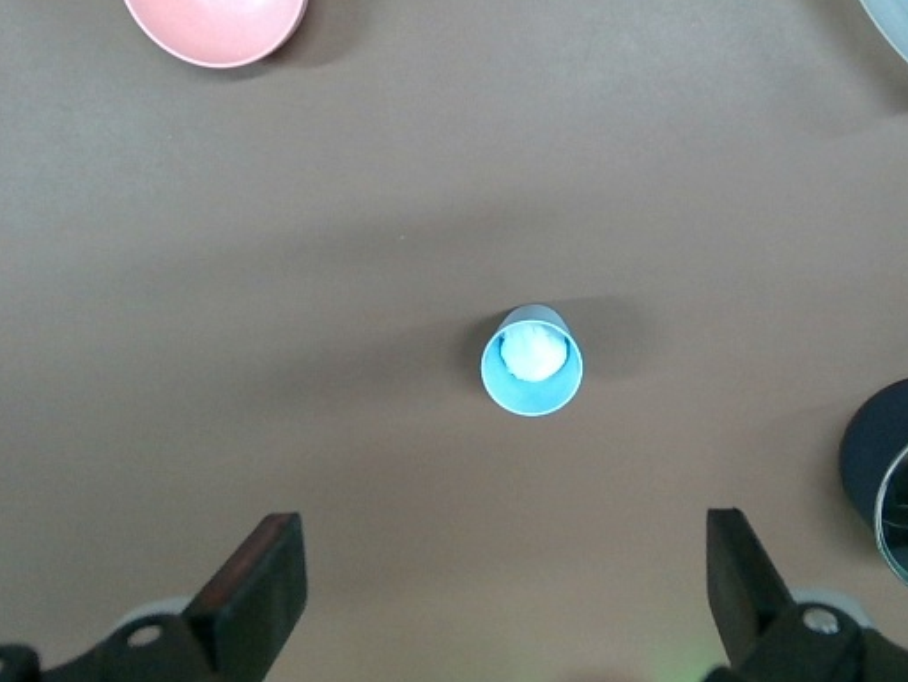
Q1. The sky-blue cup at (519, 395): still ahead of the fingertips after they advance 30 centimetres in the direction they face?
A1. Yes.

